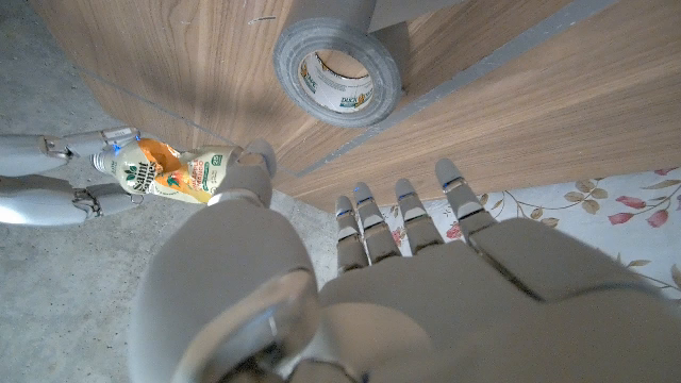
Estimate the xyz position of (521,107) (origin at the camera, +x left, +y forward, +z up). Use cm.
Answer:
(-20.8, 26.4, 9.2)

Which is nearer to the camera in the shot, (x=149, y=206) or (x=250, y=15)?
(x=250, y=15)

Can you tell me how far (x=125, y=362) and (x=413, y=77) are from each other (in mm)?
868

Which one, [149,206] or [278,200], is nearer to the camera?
[149,206]

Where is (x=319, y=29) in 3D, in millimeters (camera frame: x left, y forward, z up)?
(12, 187, 122)

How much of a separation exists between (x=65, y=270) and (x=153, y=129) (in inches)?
14.57

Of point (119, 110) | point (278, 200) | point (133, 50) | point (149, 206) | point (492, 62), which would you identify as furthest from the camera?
point (278, 200)

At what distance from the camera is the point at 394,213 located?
0.688m

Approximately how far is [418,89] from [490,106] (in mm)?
83

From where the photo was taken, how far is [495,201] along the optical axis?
1.489ft

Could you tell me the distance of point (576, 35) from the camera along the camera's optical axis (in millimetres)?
190

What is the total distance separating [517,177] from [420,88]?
0.238m

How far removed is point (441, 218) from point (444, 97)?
1.086 feet

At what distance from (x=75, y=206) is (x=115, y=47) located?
24.7cm

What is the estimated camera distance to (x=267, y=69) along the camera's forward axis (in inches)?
12.43

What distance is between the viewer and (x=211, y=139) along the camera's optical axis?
23.18 inches

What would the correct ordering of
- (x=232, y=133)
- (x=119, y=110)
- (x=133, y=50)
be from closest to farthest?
(x=133, y=50) → (x=232, y=133) → (x=119, y=110)

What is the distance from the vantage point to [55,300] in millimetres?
552

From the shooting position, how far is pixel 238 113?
43.8cm

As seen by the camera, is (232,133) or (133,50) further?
(232,133)

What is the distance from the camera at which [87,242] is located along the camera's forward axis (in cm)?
58.9

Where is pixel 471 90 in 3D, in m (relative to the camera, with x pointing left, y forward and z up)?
(-0.150, 0.261, 0.108)

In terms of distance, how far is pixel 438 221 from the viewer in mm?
551
